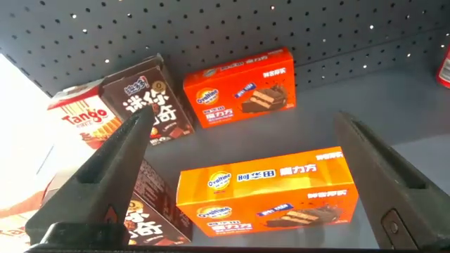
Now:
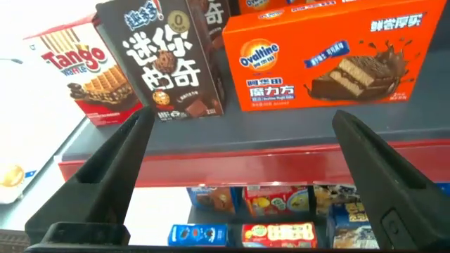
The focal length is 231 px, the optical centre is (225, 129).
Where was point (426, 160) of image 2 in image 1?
out of view
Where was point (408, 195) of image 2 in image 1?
on the gripper
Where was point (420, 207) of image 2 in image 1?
on the gripper
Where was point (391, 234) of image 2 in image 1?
on the gripper
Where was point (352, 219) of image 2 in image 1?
out of view
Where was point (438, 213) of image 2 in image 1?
on the gripper
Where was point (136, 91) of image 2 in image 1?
hidden
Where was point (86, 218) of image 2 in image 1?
on the gripper
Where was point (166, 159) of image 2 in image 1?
out of view
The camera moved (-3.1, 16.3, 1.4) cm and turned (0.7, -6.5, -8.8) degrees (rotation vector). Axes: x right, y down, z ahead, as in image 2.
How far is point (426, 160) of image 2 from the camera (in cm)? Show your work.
Match in image 1: out of view, so can't triangulate
Estimated depth ≈ 20.3 cm
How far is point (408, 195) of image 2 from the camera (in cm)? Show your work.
Match in image 1: it moves with the camera, so can't triangulate
Estimated depth ≈ 7.4 cm
